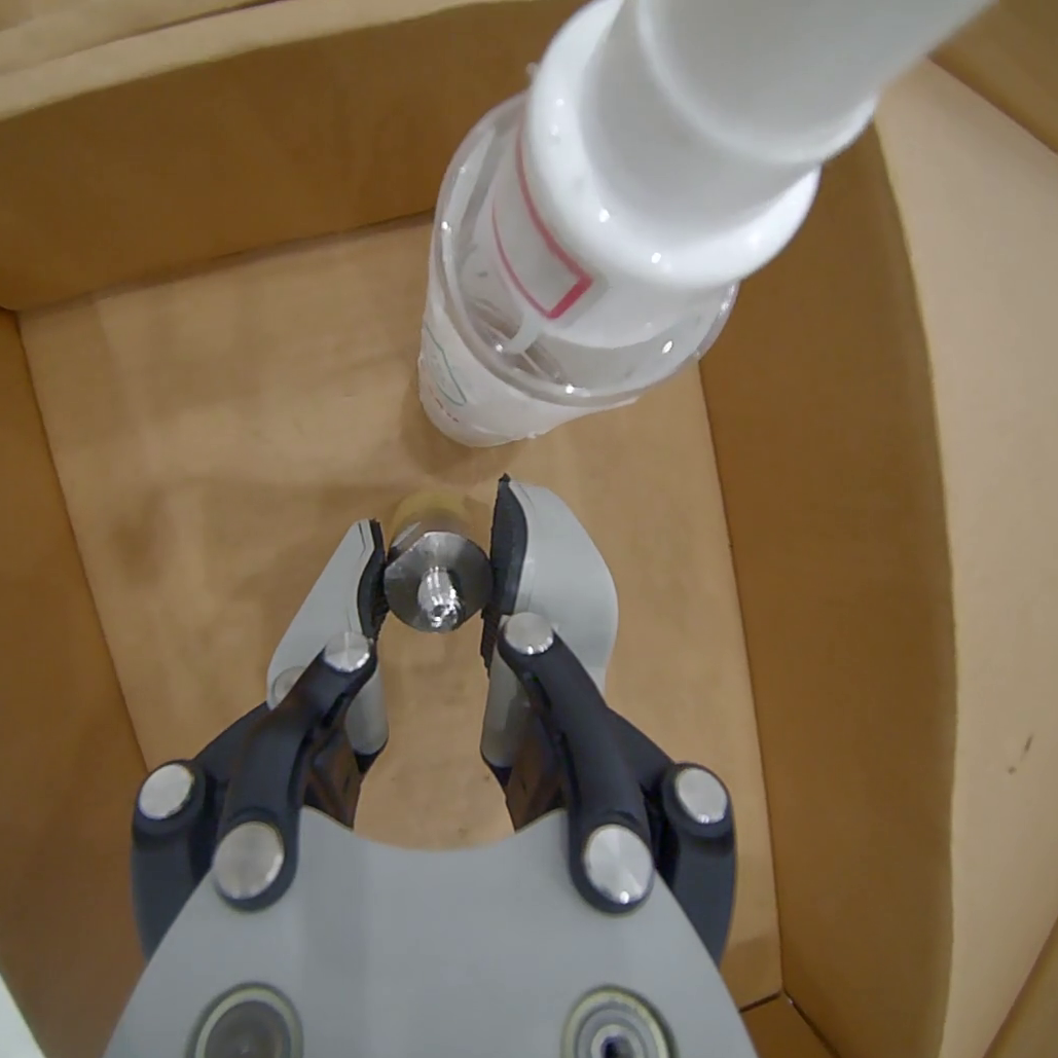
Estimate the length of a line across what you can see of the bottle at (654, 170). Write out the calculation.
Real span ~ 2.5 cm
Opposite edges: (534, 75), (767, 260)
Span in the image = sqrt((767 - 534)**2 + (260 - 75)**2) = 298 px
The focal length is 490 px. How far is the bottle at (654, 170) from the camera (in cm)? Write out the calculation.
Depth = focal length * real span / span in the image = 490 * 2.5 / 298 = 4.1 cm
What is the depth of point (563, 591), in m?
0.099
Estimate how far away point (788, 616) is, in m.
0.147
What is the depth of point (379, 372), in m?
0.150
